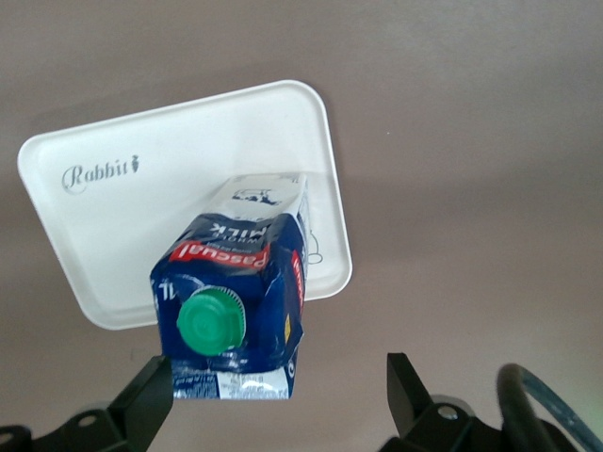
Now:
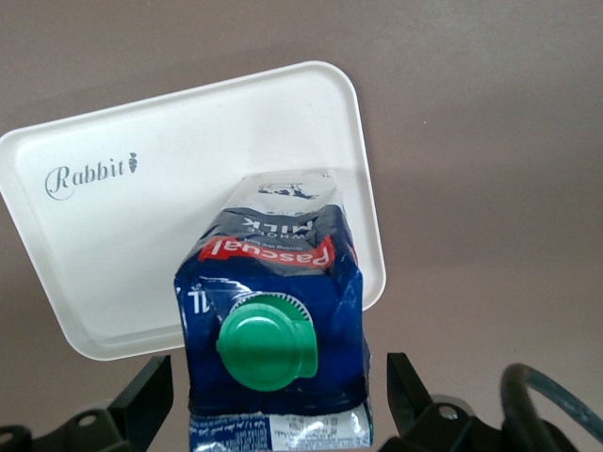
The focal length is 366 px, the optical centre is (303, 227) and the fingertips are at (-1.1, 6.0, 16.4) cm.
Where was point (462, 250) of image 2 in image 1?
[421, 246]
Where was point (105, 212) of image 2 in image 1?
[113, 205]
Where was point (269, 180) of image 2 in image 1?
[246, 185]
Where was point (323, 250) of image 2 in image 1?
[264, 255]
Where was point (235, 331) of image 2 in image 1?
[189, 314]
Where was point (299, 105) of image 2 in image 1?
[276, 117]
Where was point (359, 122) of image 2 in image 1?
[328, 133]
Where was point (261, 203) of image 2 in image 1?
[232, 209]
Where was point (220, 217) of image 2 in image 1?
[194, 222]
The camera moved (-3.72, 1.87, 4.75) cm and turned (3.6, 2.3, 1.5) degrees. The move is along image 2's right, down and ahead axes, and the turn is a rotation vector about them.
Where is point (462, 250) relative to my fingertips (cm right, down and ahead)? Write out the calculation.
Match in image 1: (421, 246)
Lens distortion: small
Corrected for the turn = (421, 246) rotated by (-3.6, -2.3, -1.5) degrees = (406, 266)
Shift in x = 406 - 462 = -56 px
Pixels from centre = 406 - 303 = 103 px
Depth = (focal length · move right - pixels from centre · move ahead) / shift = (366 · (-3.72) - 103 · 4.75) / (-56) = (-1361.52 - 489.25) / (-56) = -1850.77 / (-56) = 33.0 cm
Right of the camera = (x - centre x) · depth / focal length = (462 - 303) · 33.0 / 366 = 14.3 cm
Down from the camera = (y - centre y) · depth / focal length = (250 - 227) · 33.0 / 366 = 2.1 cm
Offset = (right, down, depth) - fingertips = (14.3, 2.1, 33.0) - (-1.1, 6.0, 16.4) = (15.4, -3.9, 16.6) cm
Would closing now pinch that exact spot? no
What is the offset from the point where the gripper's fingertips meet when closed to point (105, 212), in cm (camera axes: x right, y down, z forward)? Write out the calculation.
Match in image 1: (113, 205)
Lens distortion: small
Corrected for the turn = (113, 205) rotated by (-3.6, -2.3, -1.5) degrees = (94, 233)
Shift in y = 233 - 212 = 21 px
Pixels from centre = 233 - 227 = 6 px
Depth = (focal length · move down - pixels from centre · move ahead) / shift = (366 · 1.87 - 6 · 4.75) / 21 = (684.42 - 28.5) / 21 = 655.92 / 21 = 31.2 cm
Right of the camera = (x - centre x) · depth / focal length = (105 - 303) · 31.2 / 366 = -16.9 cm
Down from the camera = (y - centre y) · depth / focal length = (212 - 227) · 31.2 / 366 = -1.3 cm
Offset = (right, down, depth) - fingertips = (-16.9, -1.3, 31.2) - (-1.1, 6.0, 16.4) = (-15.8, -7.3, 14.8) cm
Would closing now pinch that exact spot? no
